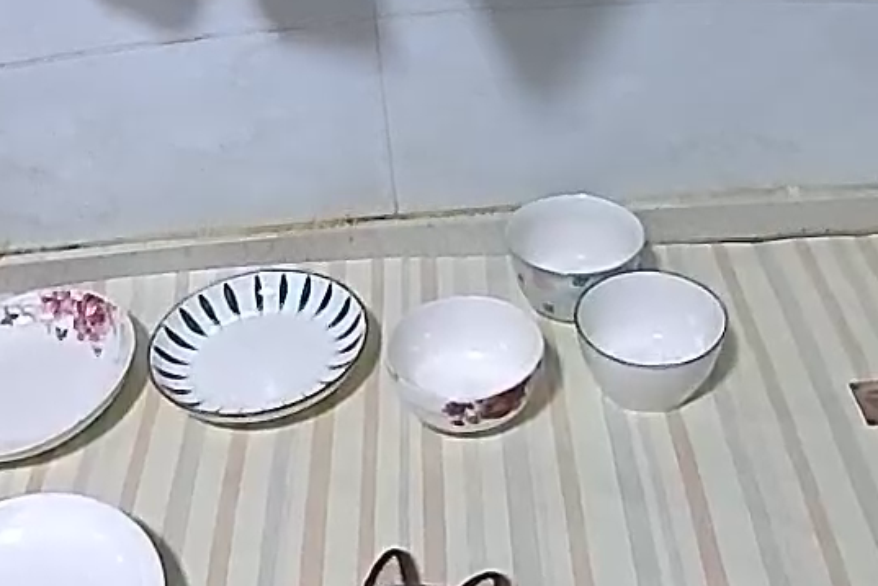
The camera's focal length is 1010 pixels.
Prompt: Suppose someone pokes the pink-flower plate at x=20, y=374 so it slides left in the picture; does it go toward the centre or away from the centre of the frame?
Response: away from the centre

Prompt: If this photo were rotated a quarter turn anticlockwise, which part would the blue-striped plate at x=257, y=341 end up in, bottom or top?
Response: bottom

